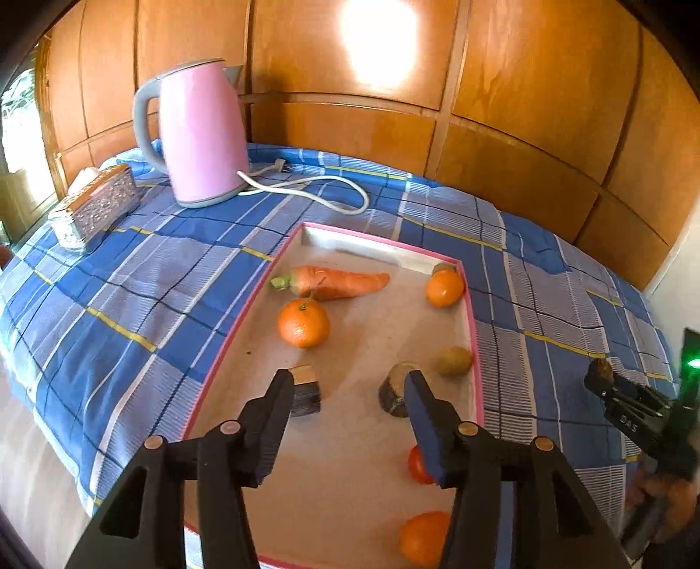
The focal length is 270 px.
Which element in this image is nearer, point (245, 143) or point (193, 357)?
point (193, 357)

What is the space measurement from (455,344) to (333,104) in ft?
1.471

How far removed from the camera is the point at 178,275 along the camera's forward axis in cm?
25.7

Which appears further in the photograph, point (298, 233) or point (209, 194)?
point (209, 194)

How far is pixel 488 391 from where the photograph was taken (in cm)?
20.6

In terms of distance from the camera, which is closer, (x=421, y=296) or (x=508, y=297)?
(x=421, y=296)

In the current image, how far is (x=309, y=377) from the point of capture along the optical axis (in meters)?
0.165

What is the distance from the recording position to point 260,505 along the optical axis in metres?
0.128

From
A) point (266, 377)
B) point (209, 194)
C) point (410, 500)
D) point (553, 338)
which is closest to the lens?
point (410, 500)

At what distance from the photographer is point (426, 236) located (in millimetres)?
355

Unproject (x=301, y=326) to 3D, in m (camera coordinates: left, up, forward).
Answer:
(0.034, -0.016, 0.194)

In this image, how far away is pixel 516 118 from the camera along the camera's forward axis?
0.319m

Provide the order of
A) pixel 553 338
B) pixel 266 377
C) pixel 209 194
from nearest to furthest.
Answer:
pixel 266 377 < pixel 553 338 < pixel 209 194

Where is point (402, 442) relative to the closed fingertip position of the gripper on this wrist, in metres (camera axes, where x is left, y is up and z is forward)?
(-0.039, -0.063, 0.039)

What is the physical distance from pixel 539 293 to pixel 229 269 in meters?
0.402

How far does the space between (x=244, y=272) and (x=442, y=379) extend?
0.722 ft

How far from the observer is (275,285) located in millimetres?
228

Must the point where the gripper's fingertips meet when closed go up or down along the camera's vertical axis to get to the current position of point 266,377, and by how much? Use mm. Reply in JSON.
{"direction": "down", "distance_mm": 20}

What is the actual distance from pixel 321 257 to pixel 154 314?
0.190 meters

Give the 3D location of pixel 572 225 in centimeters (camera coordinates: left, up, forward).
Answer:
(-49.4, 17.3, 41.6)

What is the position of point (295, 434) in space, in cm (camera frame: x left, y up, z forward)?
(3.5, -8.9, 16.5)

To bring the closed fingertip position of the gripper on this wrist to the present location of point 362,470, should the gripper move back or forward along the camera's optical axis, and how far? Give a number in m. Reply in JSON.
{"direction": "forward", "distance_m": 0.023}

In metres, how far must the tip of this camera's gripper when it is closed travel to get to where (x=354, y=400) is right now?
0.068

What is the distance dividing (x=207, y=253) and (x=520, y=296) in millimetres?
398

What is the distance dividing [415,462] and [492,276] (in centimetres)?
26.9

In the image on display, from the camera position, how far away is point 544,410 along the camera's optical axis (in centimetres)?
19.2

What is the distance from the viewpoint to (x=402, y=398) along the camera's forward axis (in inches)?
6.56
